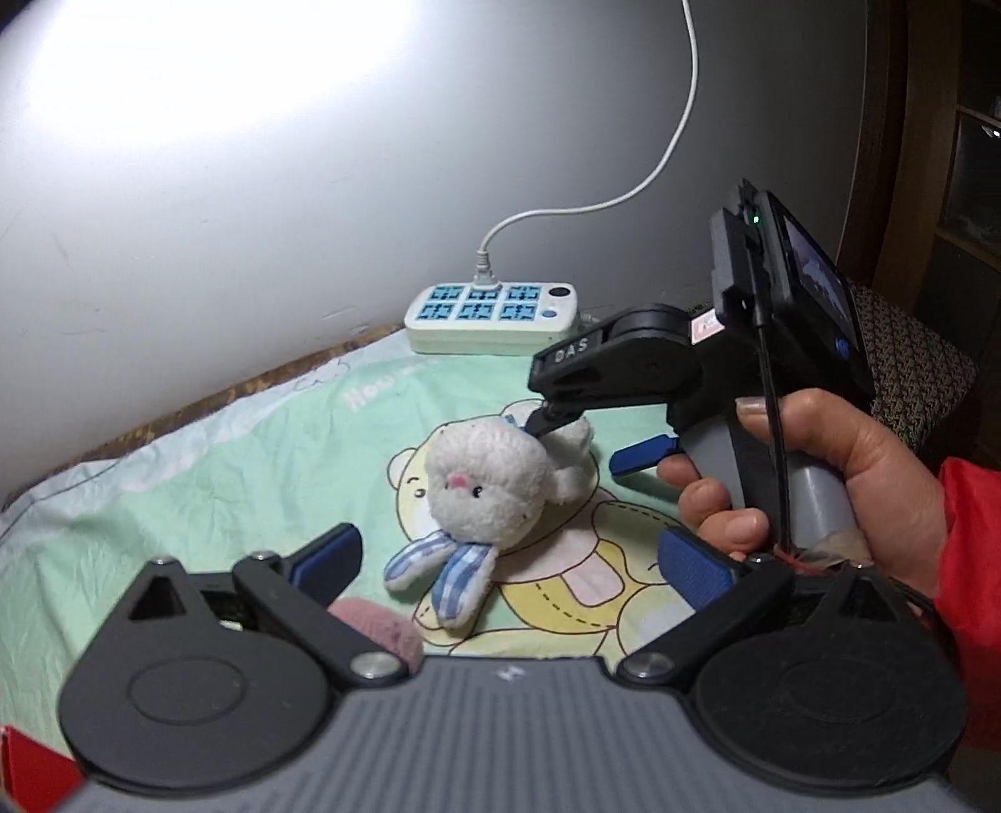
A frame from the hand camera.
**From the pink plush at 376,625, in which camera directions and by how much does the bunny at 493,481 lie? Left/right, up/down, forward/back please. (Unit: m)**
right 0.05, then up 0.06, then forward 0.06

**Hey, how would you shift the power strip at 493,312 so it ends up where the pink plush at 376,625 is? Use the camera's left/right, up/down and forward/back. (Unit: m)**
left 0.04, then down 0.19, then back 0.26

